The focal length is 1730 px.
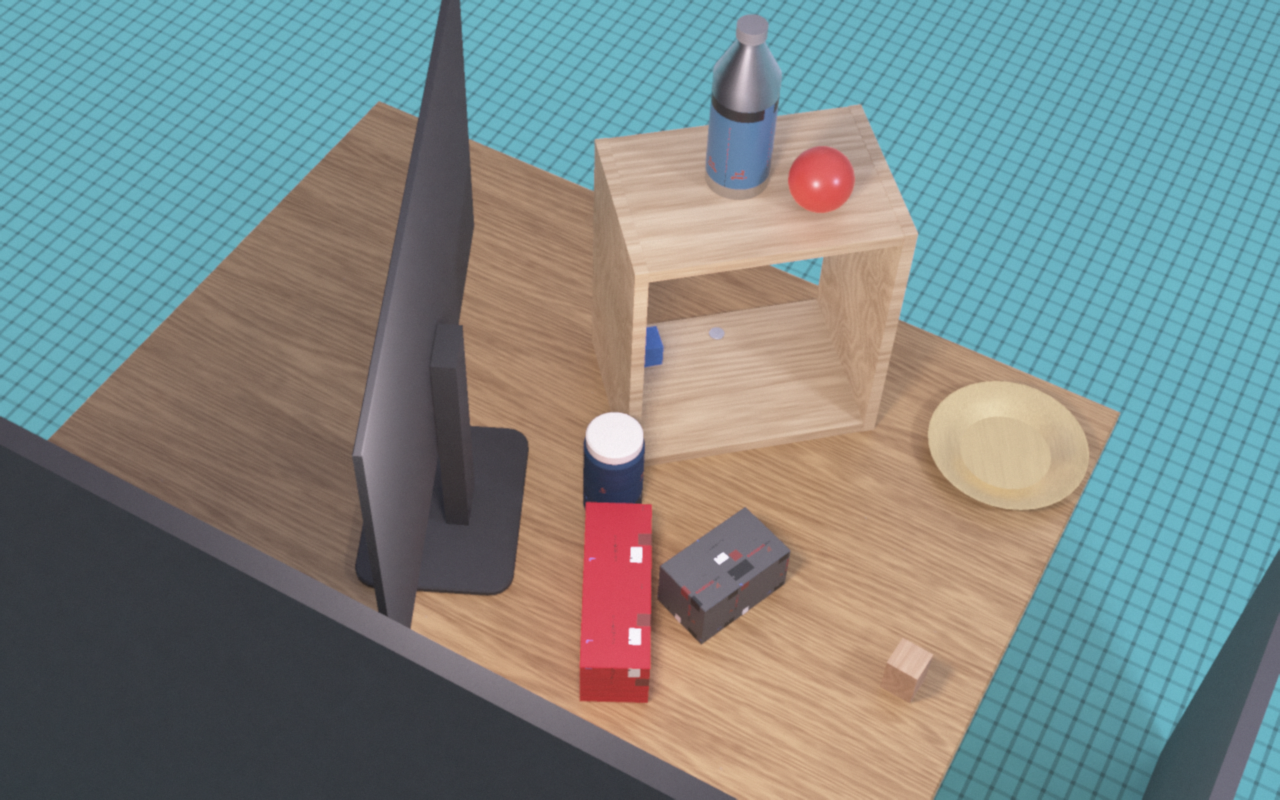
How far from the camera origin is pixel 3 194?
3.10m

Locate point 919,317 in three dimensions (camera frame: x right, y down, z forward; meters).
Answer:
(0.482, -0.142, 2.984)

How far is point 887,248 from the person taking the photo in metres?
1.80

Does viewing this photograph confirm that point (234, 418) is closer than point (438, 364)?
No

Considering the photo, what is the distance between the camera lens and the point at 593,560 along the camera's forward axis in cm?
178.9

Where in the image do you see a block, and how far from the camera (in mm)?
(906, 670), 1744 mm

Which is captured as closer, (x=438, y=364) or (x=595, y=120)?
(x=438, y=364)

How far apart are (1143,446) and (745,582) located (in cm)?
126.8

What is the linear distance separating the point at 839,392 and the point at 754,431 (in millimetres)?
117

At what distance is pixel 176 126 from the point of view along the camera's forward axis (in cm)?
322.0

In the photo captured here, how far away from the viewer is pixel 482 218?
7.167 feet

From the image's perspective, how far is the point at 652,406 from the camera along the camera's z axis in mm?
1989

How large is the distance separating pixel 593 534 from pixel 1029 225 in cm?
158.7

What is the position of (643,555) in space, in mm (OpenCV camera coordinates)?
(4, 161, 1794)

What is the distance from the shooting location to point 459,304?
6.215ft

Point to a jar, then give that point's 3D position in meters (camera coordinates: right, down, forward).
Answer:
[613,460], at (-0.028, 0.063, 1.803)

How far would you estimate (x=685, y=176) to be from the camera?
178.2 centimetres

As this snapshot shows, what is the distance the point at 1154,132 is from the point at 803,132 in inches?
66.42

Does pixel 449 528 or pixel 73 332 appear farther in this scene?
pixel 73 332
